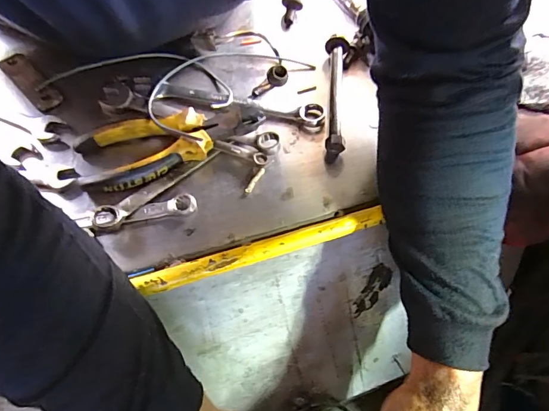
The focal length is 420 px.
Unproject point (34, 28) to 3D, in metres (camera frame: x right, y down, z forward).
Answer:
(-0.180, -0.132, 0.325)

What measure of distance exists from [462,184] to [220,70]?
0.262 metres

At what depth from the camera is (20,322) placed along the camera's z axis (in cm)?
22.7

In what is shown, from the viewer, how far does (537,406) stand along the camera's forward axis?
49.9cm

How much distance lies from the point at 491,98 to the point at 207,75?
262 mm

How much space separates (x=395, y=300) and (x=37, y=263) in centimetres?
32.5

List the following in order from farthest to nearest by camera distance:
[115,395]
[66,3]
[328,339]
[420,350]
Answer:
1. [328,339]
2. [420,350]
3. [66,3]
4. [115,395]

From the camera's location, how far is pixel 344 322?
1.357 feet

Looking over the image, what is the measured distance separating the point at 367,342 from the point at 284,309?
0.367 feet

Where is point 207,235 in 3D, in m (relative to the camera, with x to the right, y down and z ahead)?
(-0.054, 0.025, 0.340)

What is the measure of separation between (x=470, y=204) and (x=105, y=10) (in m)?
0.293

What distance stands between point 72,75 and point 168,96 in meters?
0.089

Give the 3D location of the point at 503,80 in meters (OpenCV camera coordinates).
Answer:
(0.159, -0.086, 0.287)

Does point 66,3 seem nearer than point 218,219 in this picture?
Yes

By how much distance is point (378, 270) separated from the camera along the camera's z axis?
15.91 inches

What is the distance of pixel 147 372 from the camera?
269 millimetres

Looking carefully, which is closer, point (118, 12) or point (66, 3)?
point (66, 3)

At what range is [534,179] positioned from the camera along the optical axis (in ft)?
1.177

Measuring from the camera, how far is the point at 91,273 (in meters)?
0.260

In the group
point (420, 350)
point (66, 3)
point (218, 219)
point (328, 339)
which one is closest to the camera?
point (66, 3)

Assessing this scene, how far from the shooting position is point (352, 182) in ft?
1.241

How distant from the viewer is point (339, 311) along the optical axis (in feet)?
1.333

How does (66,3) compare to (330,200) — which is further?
(330,200)
